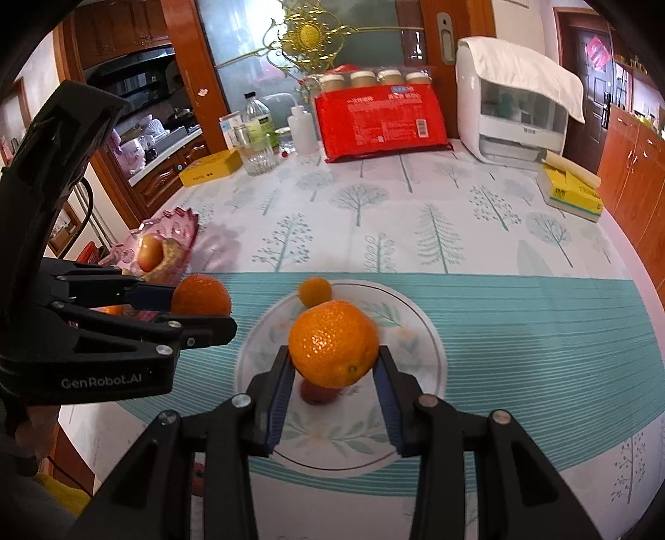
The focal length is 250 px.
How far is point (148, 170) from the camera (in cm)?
108.2
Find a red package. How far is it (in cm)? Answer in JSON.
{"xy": [361, 122], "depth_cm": 44.1}
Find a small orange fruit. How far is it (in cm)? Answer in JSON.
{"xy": [333, 340], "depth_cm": 9.9}
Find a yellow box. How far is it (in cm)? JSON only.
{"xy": [222, 163], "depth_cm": 56.3}
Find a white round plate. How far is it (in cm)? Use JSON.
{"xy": [338, 439], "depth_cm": 18.1}
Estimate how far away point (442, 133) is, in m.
0.46
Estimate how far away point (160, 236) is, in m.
0.33
